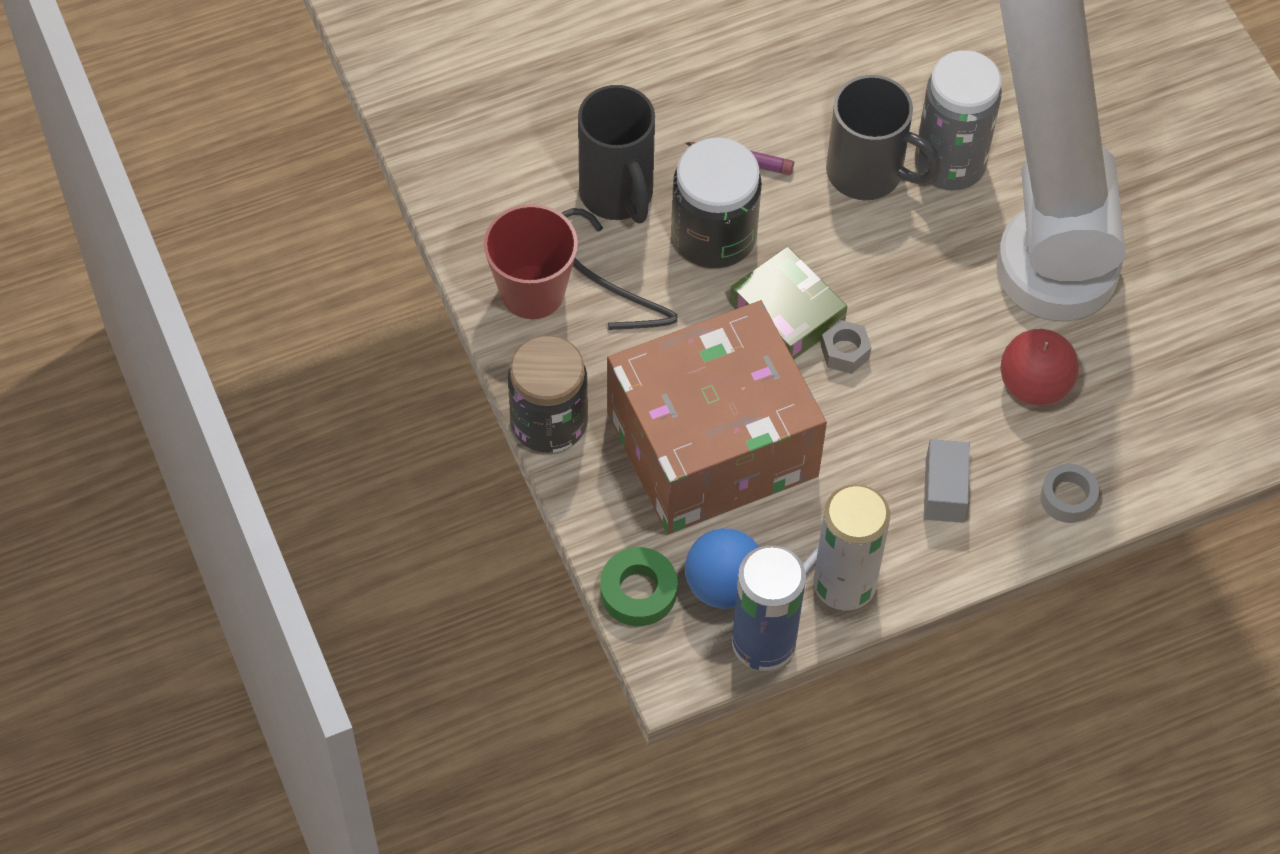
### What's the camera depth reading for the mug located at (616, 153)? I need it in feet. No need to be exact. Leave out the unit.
8

